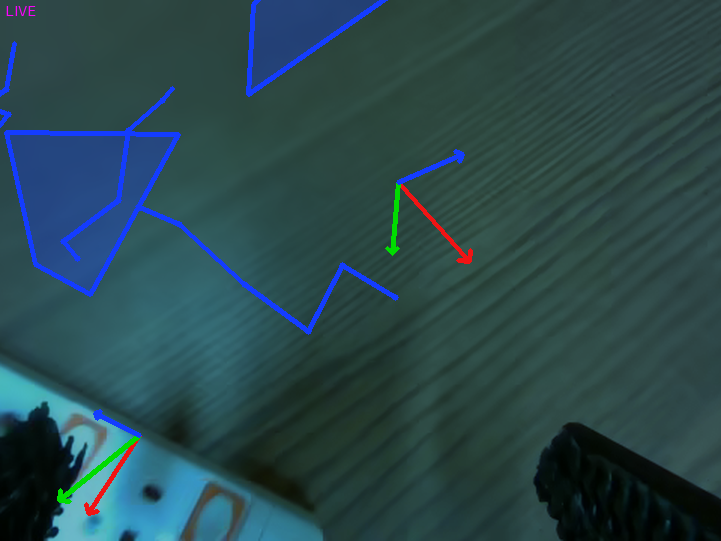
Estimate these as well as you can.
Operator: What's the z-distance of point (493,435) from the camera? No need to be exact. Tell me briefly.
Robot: Close to 212 mm.
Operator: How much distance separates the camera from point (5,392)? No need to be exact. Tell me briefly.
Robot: Somewhere near 159 mm.
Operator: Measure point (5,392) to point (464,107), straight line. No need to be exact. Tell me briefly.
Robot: 227 mm or so.
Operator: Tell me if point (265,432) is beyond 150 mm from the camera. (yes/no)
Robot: yes
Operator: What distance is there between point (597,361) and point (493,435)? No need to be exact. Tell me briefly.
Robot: About 59 mm apart.
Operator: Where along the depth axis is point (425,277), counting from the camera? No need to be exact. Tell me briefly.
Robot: Somewhere near 220 mm.
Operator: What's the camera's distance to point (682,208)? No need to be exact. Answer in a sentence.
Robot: Point (682,208) sits about 250 mm away.
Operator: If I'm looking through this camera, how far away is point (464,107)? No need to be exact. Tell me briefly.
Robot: Close to 240 mm.
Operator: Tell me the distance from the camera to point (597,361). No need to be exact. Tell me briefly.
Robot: Roughly 227 mm from the viewpoint.
